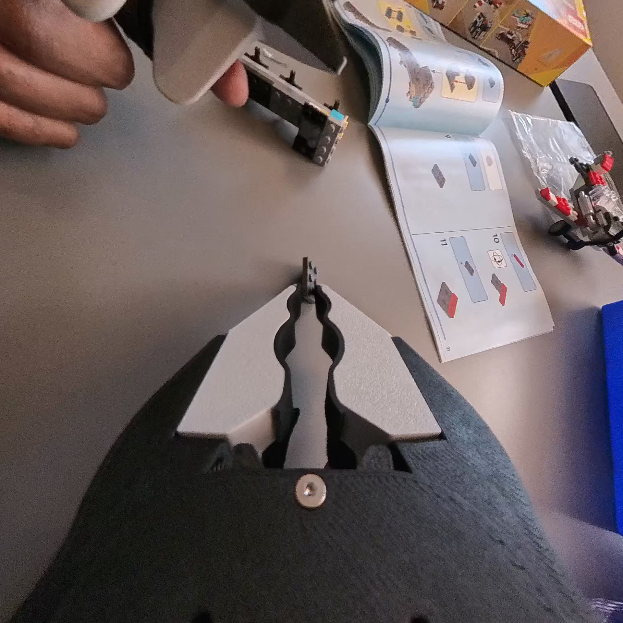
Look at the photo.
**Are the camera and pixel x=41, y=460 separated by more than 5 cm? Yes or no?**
Yes.

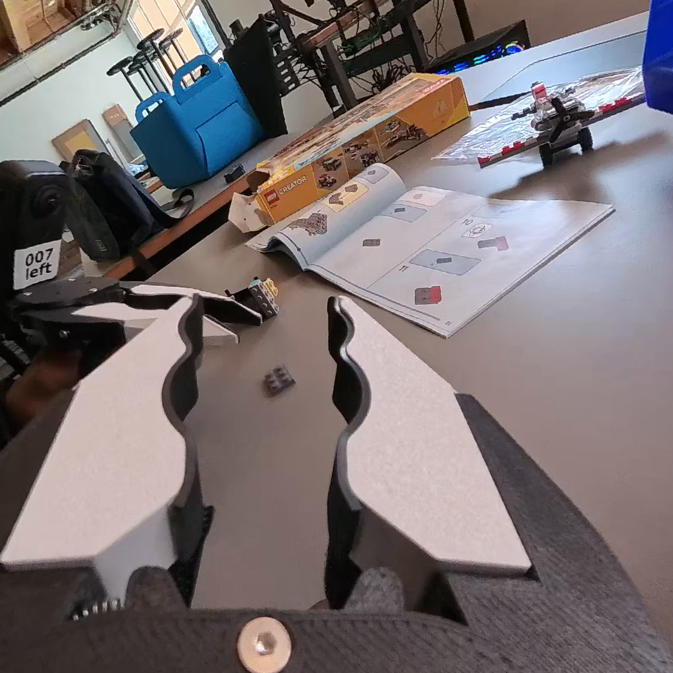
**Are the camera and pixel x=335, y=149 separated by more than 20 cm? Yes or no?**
Yes.

